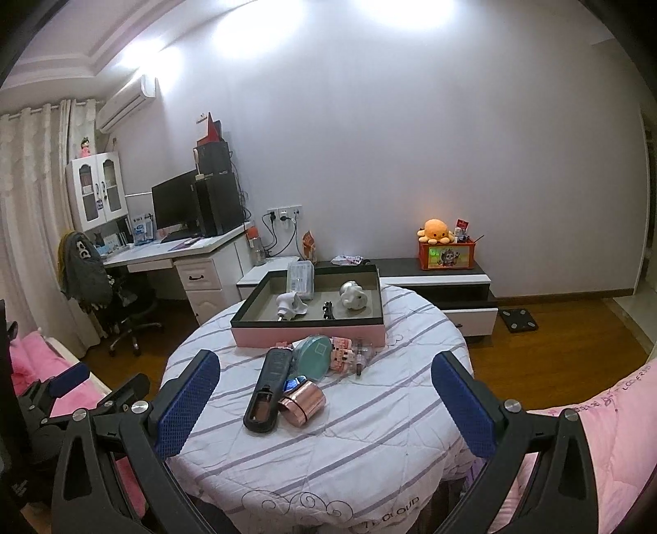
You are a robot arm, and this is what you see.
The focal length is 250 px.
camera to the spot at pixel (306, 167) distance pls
Approximately 147.6 cm.
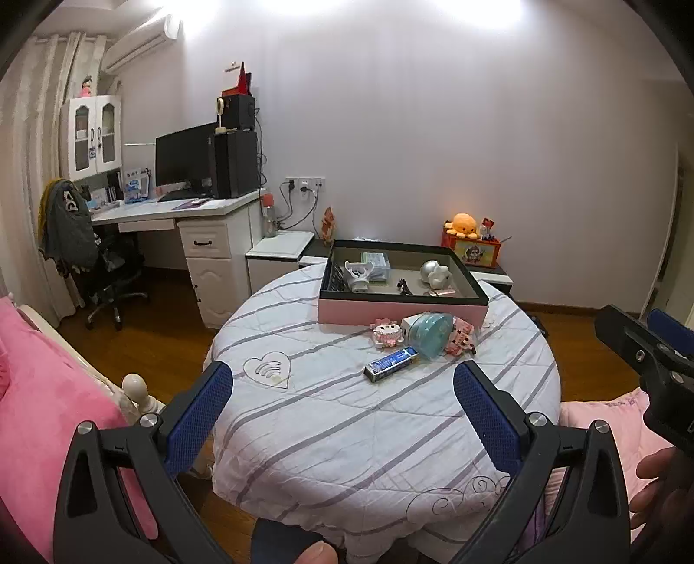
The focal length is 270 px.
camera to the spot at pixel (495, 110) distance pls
Approximately 114.2 cm.
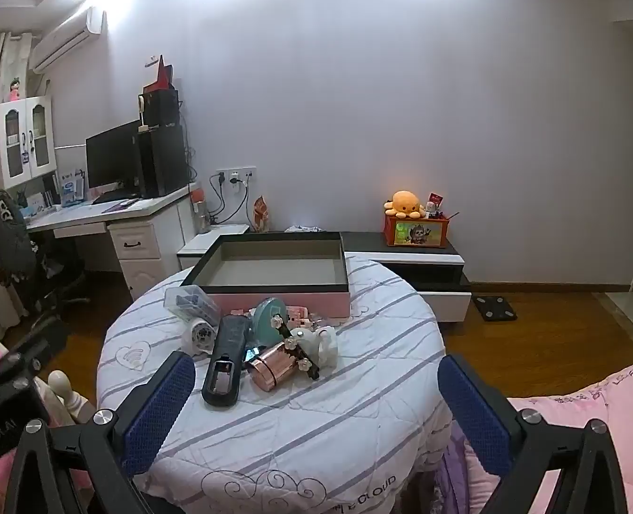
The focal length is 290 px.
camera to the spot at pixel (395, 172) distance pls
Approximately 153.7 cm.
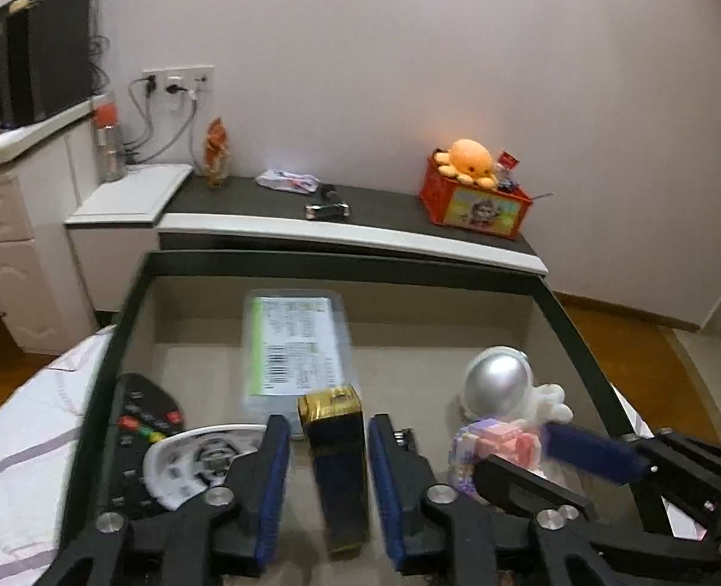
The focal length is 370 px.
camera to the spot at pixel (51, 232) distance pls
Approximately 71.8 cm.
